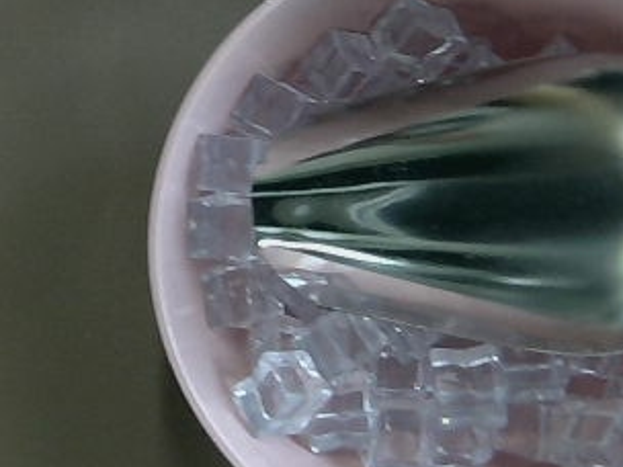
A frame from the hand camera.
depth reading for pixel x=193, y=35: 39.6 cm
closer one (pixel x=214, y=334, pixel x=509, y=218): pixel x=509, y=218
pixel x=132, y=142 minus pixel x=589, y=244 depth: 10.2 cm
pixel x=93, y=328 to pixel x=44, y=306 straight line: 2.3 cm
